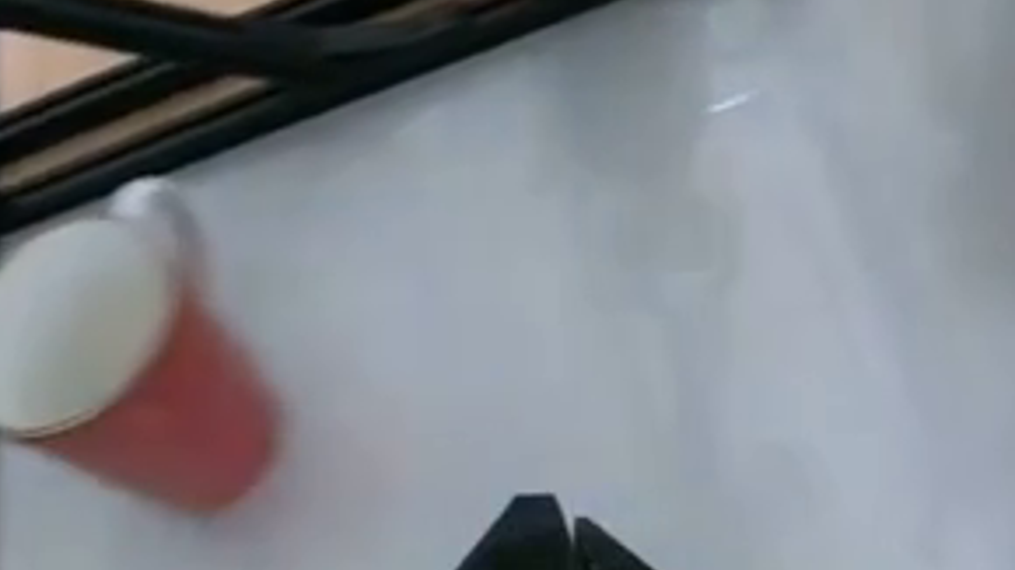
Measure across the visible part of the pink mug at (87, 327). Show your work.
Actual size ≈ 12.0 cm
Endpoints: (46, 232), (164, 502)
Size in the image = √((164 − 46)² + (502 − 232)²) = 295 px
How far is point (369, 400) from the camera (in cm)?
51.1
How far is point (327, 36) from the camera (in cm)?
56.3
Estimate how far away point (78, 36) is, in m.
0.51
